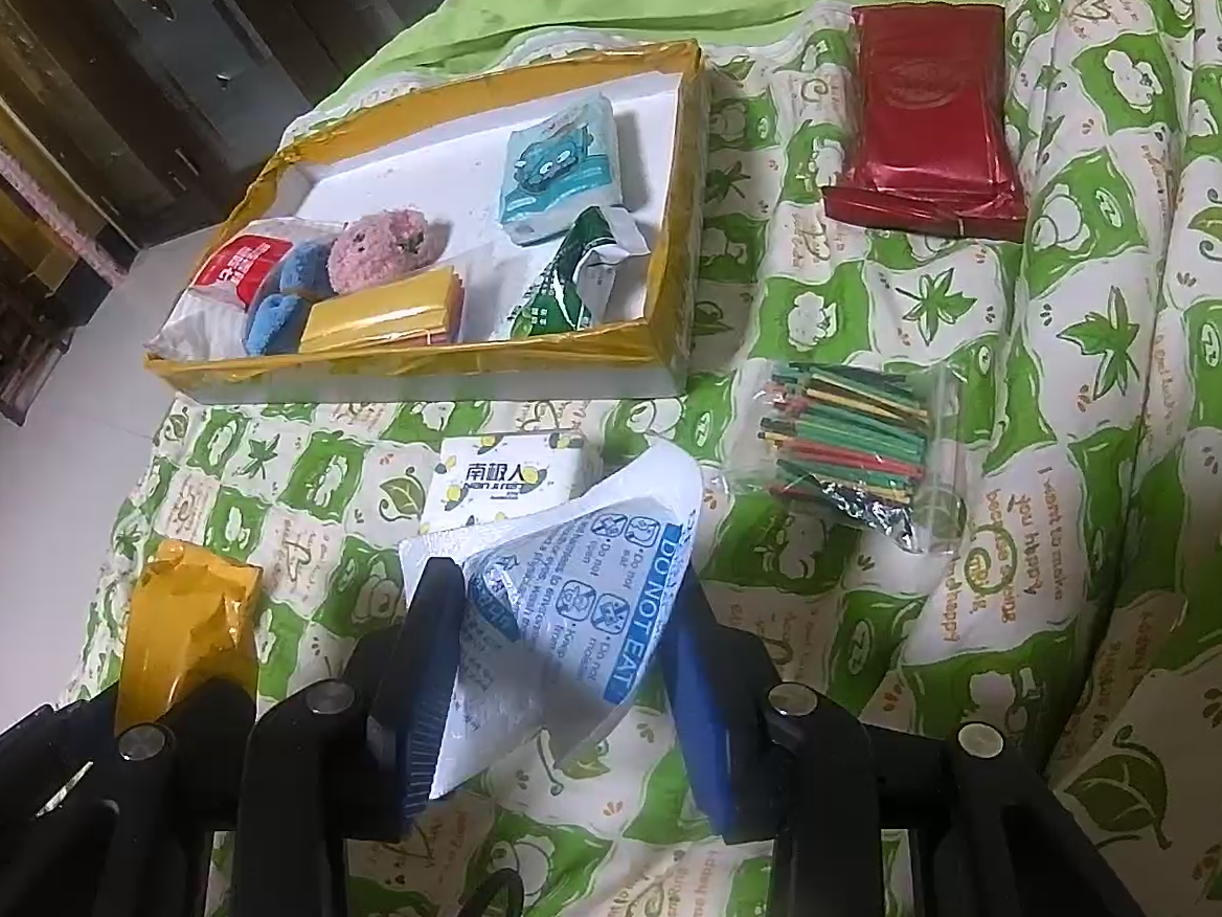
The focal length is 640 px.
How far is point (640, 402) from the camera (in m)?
0.224
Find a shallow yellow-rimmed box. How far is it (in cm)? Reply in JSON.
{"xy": [432, 150], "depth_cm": 37.0}
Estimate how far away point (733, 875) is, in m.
0.122
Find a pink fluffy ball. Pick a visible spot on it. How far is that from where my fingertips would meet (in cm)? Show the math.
Where the fingertips would meet: pixel (557, 584), depth ≈ 12.9 cm
Pink fluffy ball: pixel (391, 244), depth ≈ 29.9 cm
Ahead = object depth − fingertip depth = 29.9 − 12.9 = 17.0 cm
Right of the fingertips ≈ -7.9 cm
Down from the fingertips ≈ -11.6 cm
Total distance = √(ahead² + right² + down²) = √(17.0² + (-7.9)² + (-11.6)²) = 22.0 cm
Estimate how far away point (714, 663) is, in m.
0.086
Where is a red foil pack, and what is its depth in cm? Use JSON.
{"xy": [931, 164], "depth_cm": 19.9}
